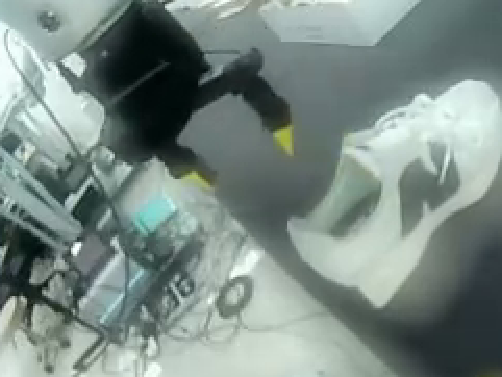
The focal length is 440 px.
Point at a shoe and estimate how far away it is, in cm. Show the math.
Location: (417, 167)
Edge pixels: (351, 133), (446, 218)
Size in pixels = √((446 - 351)² + (218 - 133)²) = 127 px
Actual size ≈ 12.4 cm
Depth = focal length · actual size / size in pixels = 440 · 12.4 / 127 = 43.0 cm
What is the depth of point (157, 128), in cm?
27.9
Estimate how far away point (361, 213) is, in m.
0.411
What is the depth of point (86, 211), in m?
2.475
